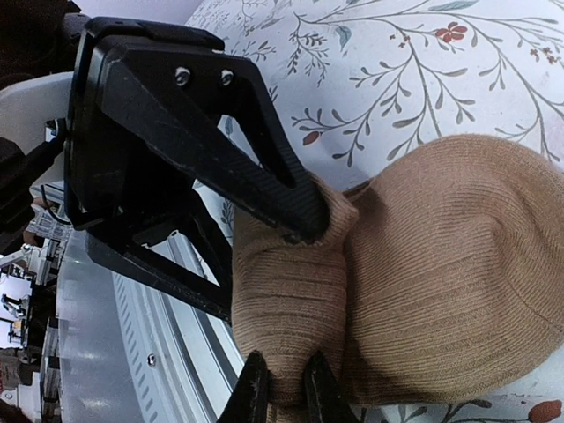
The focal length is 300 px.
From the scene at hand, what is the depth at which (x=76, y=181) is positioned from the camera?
0.101 m

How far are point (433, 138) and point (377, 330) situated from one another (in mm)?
74

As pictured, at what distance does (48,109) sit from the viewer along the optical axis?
0.084 m

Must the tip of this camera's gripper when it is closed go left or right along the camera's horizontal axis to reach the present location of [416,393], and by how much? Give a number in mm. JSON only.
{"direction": "right", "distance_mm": 37}

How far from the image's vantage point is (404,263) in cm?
8.5

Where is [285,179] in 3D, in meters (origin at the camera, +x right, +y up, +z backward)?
(0.001, 0.010, -0.098)

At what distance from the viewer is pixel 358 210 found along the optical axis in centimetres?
10.9

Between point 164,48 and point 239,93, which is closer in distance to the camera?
point 164,48

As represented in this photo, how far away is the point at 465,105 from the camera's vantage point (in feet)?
0.324

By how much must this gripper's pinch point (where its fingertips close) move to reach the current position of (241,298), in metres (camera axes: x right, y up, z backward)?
(-0.015, 0.023, -0.002)

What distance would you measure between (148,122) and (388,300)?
0.285ft

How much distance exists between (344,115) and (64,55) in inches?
5.78

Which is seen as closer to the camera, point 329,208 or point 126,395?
point 329,208

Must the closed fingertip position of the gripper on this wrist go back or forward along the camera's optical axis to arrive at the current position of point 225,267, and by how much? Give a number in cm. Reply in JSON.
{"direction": "forward", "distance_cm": 3.5}

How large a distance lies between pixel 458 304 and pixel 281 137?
78mm

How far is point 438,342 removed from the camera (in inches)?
2.71

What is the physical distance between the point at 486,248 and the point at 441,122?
0.191 feet

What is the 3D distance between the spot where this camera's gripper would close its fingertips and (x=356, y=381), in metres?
0.024

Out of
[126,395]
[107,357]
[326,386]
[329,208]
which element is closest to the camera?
[326,386]

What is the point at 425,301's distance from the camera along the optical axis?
0.248ft

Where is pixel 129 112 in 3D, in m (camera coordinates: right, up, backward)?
(-0.044, 0.028, -0.075)

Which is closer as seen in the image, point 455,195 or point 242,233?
point 455,195

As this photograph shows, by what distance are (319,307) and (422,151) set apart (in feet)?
0.208

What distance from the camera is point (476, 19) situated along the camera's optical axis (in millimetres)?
102

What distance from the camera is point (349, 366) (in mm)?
88

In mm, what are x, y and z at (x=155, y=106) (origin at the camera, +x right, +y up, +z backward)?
(-34, 28, -72)

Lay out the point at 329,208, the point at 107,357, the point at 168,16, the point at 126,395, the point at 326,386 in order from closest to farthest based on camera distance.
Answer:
the point at 326,386, the point at 329,208, the point at 126,395, the point at 107,357, the point at 168,16
